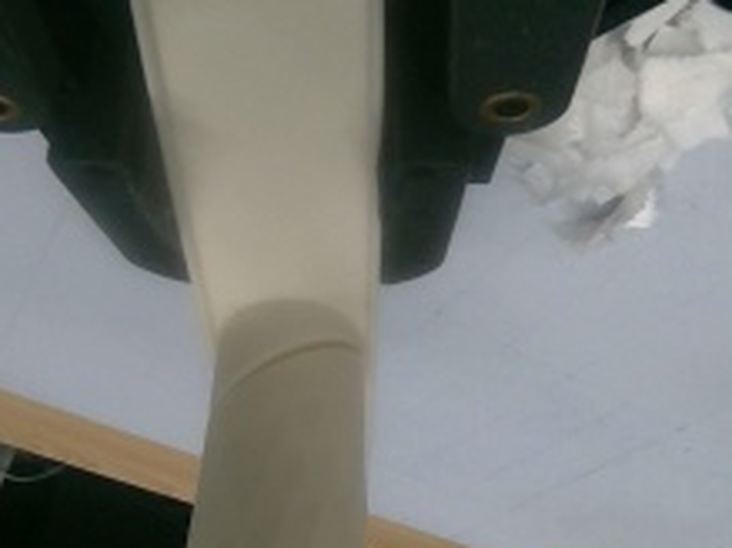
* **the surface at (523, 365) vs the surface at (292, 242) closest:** surface at (292, 242)
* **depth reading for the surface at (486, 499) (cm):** 35.0
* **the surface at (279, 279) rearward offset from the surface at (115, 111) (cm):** 3.0
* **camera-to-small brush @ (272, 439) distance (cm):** 10.0
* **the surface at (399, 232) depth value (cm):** 9.4
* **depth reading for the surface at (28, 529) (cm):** 146.8
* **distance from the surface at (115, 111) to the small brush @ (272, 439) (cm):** 4.8
